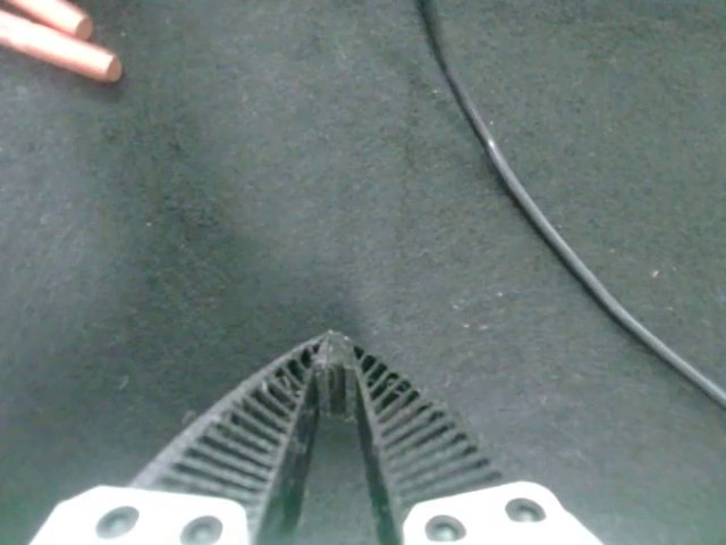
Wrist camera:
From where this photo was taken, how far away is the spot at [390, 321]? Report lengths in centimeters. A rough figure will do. 16 cm
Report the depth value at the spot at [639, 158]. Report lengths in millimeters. 164 mm
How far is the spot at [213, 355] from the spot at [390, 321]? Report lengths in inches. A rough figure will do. 2 in
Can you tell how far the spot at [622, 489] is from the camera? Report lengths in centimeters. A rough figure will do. 15 cm
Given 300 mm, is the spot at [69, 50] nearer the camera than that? Yes
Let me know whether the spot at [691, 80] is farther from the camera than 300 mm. No
